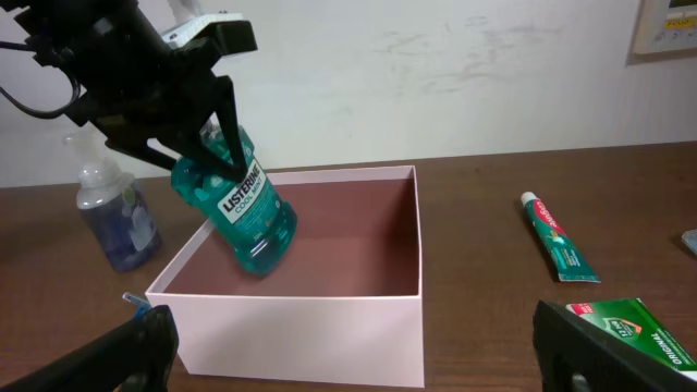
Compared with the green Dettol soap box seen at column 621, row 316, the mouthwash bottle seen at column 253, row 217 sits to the left in the photo.
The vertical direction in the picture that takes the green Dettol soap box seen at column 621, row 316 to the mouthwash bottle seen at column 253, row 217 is up.
